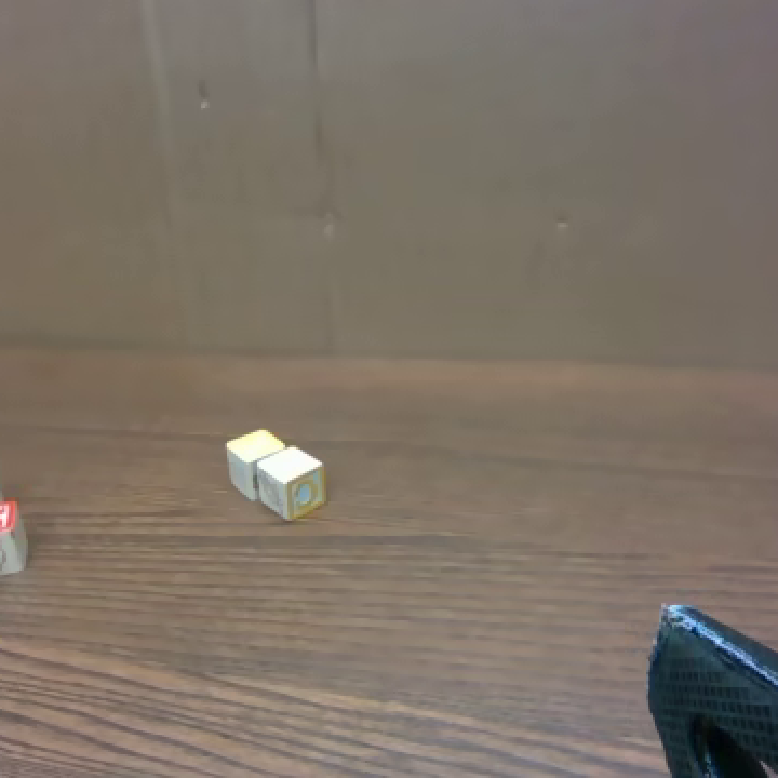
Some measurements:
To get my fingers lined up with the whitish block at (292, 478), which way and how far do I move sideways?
Left by 0.011 m.
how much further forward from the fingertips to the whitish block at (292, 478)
0.285 m.
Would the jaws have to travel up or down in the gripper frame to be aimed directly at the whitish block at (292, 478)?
Down.
